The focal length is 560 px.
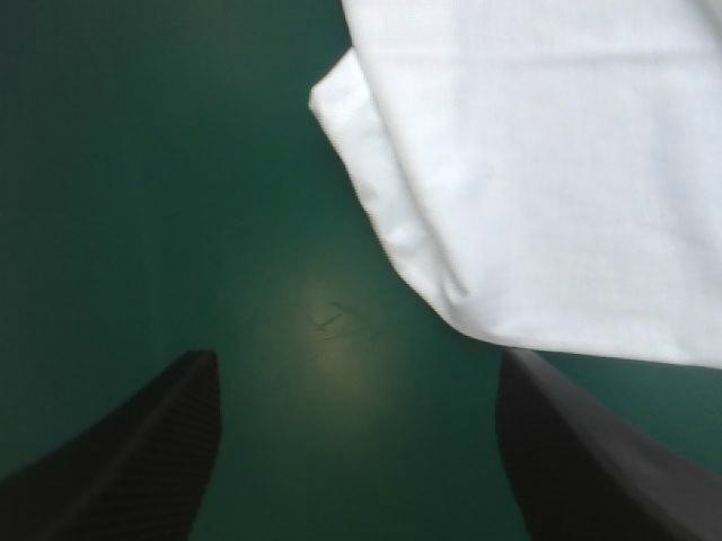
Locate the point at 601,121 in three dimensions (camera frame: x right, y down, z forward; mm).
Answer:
(99, -49, 227)

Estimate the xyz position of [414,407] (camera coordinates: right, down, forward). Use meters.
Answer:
(0.027, 0.076, 0.257)

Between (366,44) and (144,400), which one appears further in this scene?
(366,44)

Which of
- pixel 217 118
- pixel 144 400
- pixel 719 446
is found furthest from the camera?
pixel 217 118

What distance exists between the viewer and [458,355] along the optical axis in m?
0.249

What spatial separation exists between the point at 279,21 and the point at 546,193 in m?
0.149

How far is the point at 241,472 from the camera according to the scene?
0.945 ft

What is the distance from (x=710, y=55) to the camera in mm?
215

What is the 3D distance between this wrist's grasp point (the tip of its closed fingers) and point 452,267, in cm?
12.7

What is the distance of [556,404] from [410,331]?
16.5 cm

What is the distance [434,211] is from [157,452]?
17.8 centimetres

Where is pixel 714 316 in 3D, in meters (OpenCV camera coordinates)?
(0.138, 0.028, 0.217)

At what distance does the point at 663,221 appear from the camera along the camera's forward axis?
222 mm

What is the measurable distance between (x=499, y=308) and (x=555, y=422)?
0.484 ft

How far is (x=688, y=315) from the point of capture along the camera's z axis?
220mm

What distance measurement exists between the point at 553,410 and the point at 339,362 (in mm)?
184

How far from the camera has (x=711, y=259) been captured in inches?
8.55

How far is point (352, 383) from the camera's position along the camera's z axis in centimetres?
26.5

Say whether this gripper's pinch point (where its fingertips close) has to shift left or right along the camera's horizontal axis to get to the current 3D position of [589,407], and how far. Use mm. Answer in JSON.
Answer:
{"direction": "right", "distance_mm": 36}

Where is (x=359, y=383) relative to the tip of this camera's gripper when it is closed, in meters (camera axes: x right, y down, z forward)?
(0.000, 0.035, 0.144)

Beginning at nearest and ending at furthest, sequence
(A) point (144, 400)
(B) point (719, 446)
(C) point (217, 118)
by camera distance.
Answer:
(A) point (144, 400) → (B) point (719, 446) → (C) point (217, 118)

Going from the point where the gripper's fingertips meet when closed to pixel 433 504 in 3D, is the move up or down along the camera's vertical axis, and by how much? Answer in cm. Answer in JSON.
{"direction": "down", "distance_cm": 8.8}

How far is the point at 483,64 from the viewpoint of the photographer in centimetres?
23.9

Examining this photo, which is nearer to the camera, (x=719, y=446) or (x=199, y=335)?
(x=719, y=446)

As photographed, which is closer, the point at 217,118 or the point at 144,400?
the point at 144,400

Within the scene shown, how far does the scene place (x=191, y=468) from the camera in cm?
10.2

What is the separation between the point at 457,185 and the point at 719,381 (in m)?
0.127
